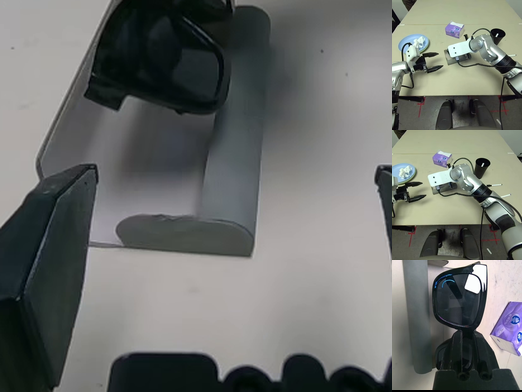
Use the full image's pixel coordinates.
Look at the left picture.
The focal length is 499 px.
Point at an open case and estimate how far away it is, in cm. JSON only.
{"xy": [178, 138], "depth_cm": 25.1}
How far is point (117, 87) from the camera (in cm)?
18.3
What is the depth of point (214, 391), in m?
0.06
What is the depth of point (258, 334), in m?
0.18
